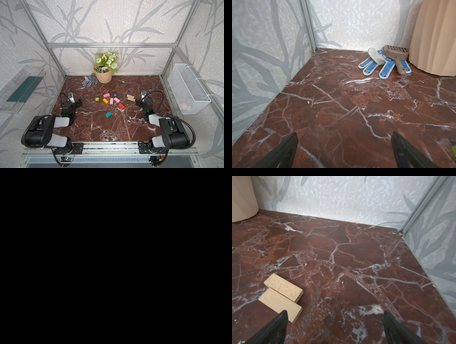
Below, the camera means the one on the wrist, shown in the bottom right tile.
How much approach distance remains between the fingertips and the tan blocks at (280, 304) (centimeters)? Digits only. 5.8
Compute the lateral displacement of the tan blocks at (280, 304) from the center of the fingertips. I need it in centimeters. 9.5 to the left
